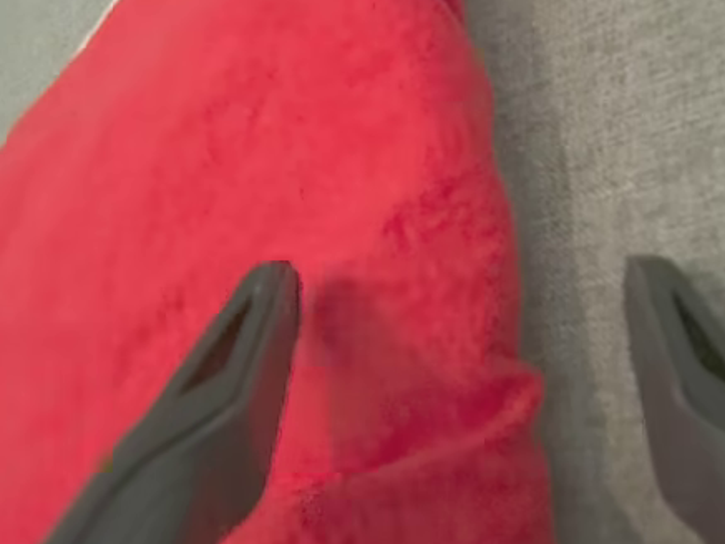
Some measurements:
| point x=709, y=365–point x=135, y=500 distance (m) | 0.061 |
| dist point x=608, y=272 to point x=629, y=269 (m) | 0.010 |
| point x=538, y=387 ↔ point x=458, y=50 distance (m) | 0.049 |
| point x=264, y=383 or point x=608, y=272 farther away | point x=608, y=272 |
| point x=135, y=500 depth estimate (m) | 0.075 |
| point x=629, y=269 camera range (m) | 0.105 |
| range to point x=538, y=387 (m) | 0.107 |
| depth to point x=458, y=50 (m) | 0.115 |
